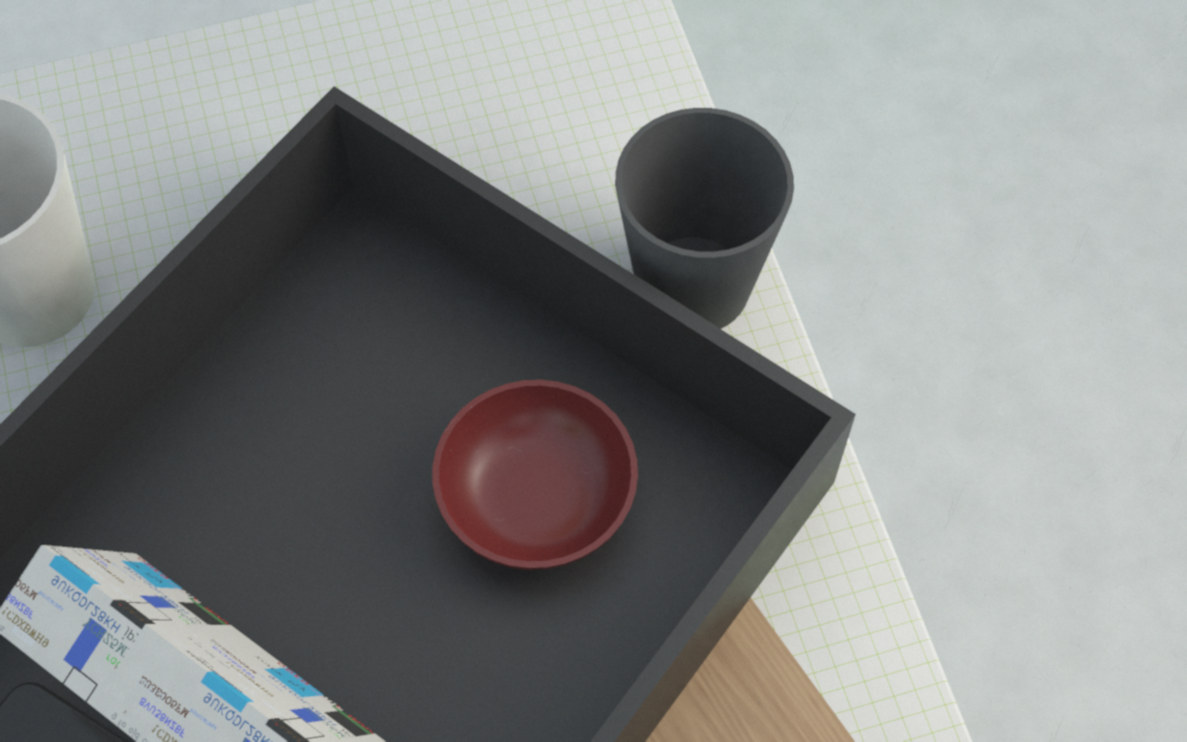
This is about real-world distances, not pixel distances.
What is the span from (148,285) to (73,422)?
0.072 m

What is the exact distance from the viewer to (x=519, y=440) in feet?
2.749

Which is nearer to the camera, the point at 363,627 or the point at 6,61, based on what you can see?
the point at 363,627

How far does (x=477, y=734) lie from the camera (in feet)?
2.550

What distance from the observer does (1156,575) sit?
168.6 cm

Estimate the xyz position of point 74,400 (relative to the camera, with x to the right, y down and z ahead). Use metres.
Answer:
(-0.235, 0.013, 0.793)

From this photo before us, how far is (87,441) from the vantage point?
0.824 meters

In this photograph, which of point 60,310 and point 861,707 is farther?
point 60,310

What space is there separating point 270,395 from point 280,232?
0.083m

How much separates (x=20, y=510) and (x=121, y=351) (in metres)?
0.087

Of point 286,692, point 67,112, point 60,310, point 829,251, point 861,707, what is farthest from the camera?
point 829,251

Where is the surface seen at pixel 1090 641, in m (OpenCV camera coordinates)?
(0.470, 0.256, 1.655)

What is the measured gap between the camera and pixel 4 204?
86.7 centimetres

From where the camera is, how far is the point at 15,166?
84.6 centimetres

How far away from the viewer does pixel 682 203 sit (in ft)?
2.868

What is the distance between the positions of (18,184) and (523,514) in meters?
0.297

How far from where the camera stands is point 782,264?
6.051 feet
